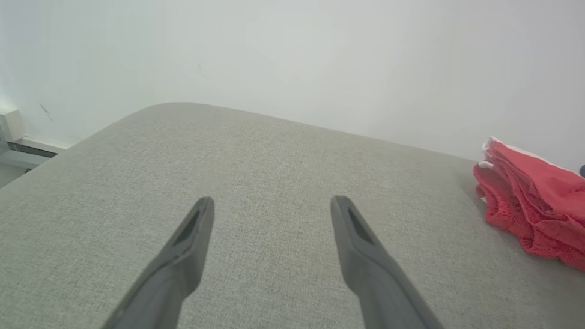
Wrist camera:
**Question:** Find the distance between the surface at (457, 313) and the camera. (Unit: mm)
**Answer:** 218

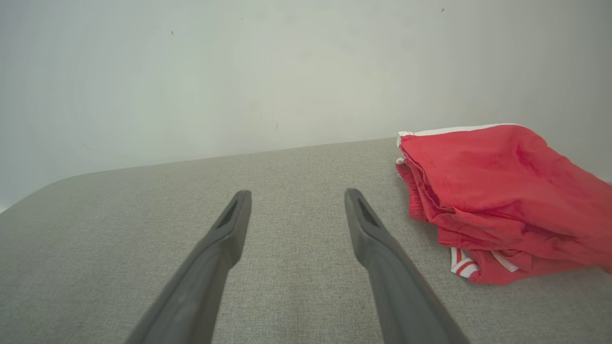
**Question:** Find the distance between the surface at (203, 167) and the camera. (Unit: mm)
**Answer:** 438

